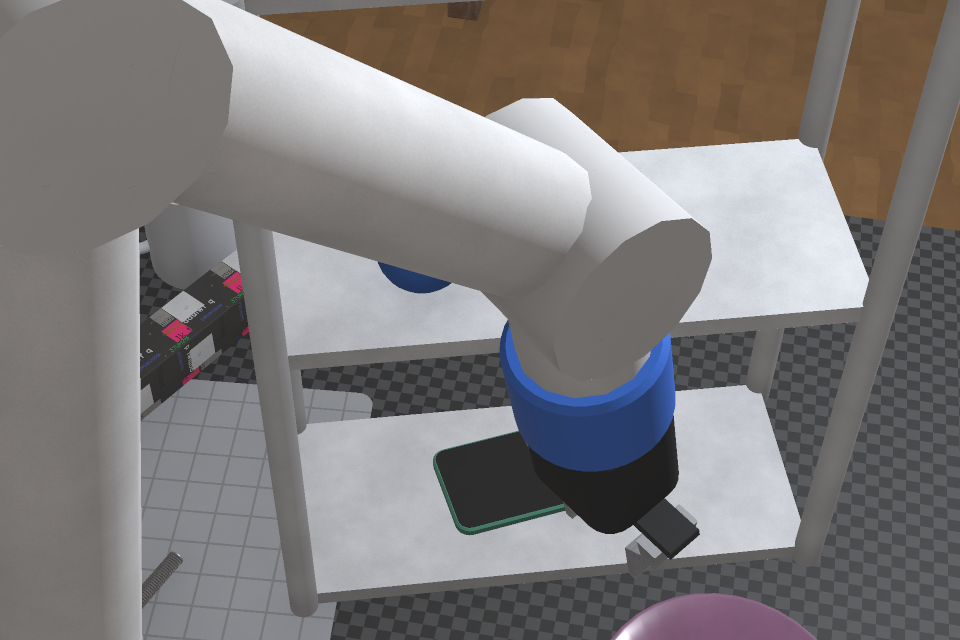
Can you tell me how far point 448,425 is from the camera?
47.93 inches

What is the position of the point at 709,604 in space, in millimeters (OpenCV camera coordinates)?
(162, 201, 1110)

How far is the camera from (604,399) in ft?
2.128

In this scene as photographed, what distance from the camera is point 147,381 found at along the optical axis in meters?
1.214

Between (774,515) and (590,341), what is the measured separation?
619 millimetres

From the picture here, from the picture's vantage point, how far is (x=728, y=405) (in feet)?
4.047

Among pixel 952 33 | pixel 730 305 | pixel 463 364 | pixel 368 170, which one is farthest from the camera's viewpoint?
pixel 463 364

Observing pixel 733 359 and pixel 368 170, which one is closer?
pixel 368 170

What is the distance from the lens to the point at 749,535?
3.780 ft

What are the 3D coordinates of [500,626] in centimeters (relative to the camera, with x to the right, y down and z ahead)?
(1.5, 21.7, 111.5)

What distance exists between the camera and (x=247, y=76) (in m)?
0.426

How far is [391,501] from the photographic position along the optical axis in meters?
1.169

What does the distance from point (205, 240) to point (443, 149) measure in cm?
81.9

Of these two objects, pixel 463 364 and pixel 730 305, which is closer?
pixel 730 305

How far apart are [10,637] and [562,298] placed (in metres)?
0.222

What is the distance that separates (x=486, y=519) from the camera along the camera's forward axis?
1.149 m

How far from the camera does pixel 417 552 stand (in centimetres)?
113.9

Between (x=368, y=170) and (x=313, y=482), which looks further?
(x=313, y=482)

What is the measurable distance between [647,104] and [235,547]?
1.532 metres

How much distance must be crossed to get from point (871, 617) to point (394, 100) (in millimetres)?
762

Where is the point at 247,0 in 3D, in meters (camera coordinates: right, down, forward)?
(-0.108, -0.149, 0.733)

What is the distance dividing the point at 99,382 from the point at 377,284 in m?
0.510

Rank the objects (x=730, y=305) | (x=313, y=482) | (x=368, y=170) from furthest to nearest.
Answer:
(x=313, y=482) → (x=730, y=305) → (x=368, y=170)
